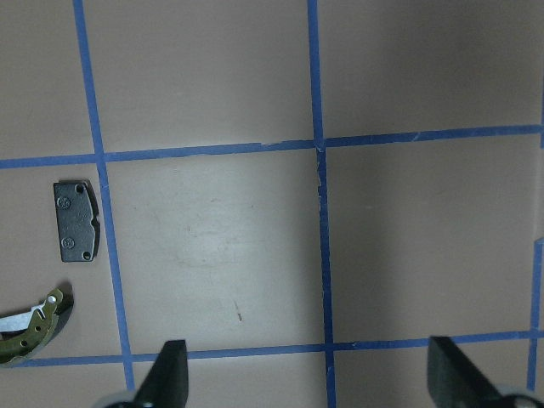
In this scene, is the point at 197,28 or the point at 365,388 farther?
the point at 365,388

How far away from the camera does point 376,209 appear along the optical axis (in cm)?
43.7

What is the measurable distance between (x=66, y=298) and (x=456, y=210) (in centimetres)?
45.0

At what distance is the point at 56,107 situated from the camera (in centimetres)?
42.2

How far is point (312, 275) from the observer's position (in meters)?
0.45

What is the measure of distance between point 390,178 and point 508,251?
0.524 feet

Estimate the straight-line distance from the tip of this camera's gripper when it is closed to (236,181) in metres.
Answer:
0.29

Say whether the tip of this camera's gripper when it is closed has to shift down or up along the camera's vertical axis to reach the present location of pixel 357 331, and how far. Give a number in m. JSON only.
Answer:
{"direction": "down", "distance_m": 0.091}

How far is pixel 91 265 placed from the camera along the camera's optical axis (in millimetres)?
451

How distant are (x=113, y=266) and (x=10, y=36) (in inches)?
10.52

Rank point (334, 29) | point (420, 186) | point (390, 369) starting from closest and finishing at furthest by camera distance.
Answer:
point (334, 29) < point (420, 186) < point (390, 369)

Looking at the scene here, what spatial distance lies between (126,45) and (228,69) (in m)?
0.11

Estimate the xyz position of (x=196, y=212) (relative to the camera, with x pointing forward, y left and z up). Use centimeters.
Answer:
(44.0, 8.6, -0.7)

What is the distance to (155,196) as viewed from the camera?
1.434 feet

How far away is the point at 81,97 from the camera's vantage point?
420 mm

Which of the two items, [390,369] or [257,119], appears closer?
[257,119]

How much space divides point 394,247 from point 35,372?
453 mm

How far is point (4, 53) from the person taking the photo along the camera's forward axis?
1.354ft

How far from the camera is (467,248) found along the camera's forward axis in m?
0.44

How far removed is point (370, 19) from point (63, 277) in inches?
17.36

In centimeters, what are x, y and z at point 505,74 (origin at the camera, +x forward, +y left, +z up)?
(41.1, -24.2, 13.8)

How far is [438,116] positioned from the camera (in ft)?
1.38

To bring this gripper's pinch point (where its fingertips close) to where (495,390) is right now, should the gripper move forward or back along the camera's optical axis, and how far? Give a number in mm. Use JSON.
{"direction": "back", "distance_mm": 49}

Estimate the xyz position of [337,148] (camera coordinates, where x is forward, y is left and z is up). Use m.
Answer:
(0.426, -0.069, 0.062)

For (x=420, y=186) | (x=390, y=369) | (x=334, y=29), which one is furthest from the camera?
(x=390, y=369)

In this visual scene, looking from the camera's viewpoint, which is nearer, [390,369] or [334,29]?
[334,29]

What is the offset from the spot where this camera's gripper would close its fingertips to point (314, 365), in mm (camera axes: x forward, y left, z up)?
(309, -36, -134)
